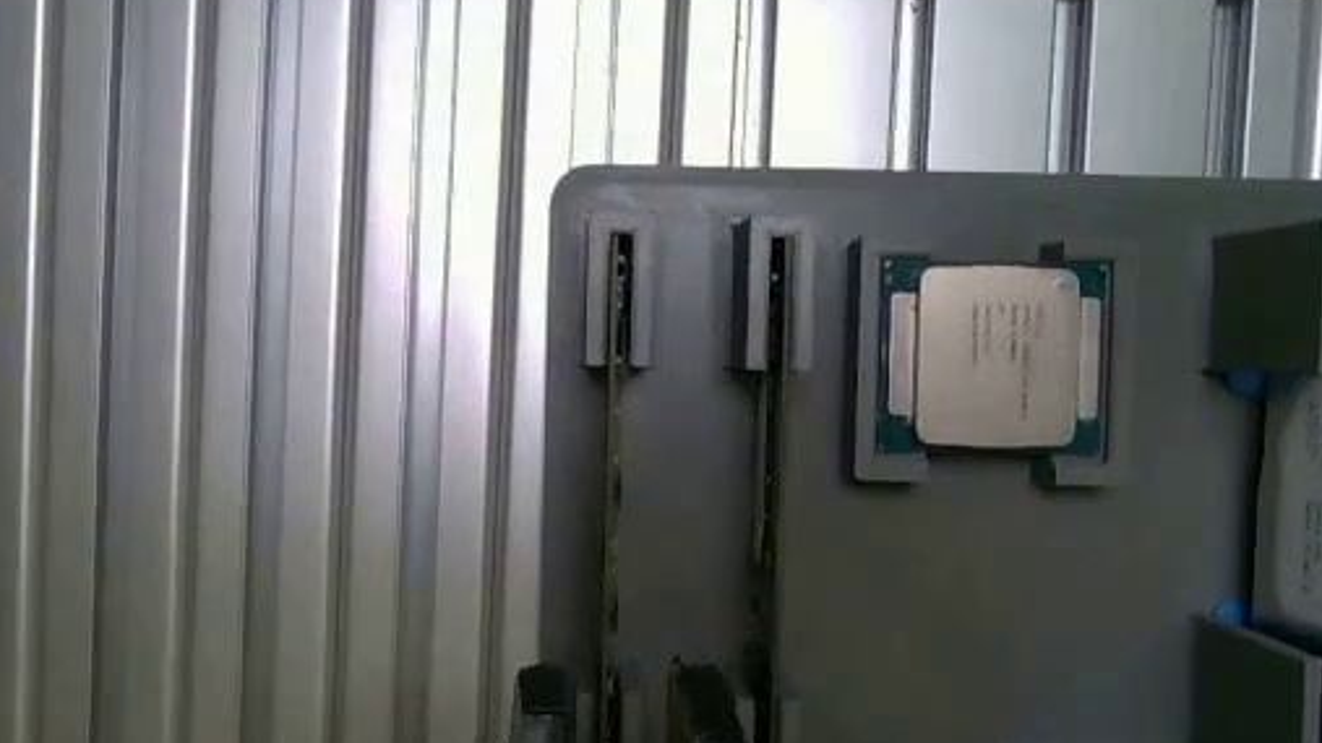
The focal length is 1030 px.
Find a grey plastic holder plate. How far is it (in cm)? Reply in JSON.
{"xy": [979, 616], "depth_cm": 25.1}
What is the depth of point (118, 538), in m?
0.266
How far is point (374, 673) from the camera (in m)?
0.265
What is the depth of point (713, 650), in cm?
25.3
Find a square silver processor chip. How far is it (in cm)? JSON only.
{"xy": [994, 353], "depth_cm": 23.6}
